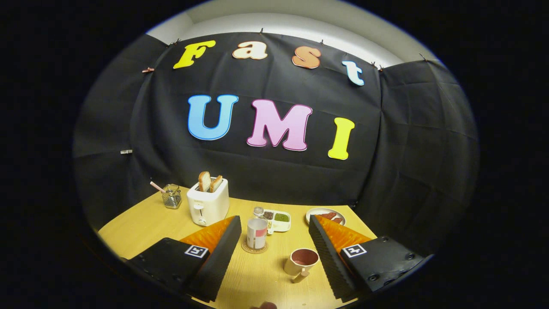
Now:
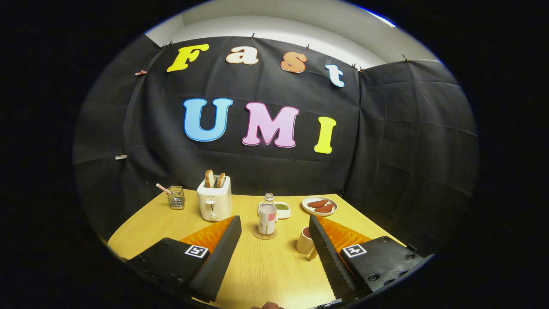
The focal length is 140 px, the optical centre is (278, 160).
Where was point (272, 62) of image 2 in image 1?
[282, 57]
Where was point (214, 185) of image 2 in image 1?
[207, 189]
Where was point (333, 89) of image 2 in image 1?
[352, 88]
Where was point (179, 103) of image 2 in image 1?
[184, 99]
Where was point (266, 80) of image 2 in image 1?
[275, 76]
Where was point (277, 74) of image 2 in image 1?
[288, 69]
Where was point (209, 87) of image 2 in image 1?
[214, 83]
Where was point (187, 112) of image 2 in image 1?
[191, 109]
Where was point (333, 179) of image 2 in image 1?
[346, 189]
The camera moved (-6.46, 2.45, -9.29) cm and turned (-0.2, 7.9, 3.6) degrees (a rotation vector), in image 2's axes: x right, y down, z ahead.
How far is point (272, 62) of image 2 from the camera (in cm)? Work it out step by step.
Same point in image 1: (282, 57)
Lens distortion: too large to triangulate
Depth by eye ~ 76.3 cm
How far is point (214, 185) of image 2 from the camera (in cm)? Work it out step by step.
Same point in image 1: (207, 189)
Lens distortion: too large to triangulate
Depth by eye ~ 55.6 cm
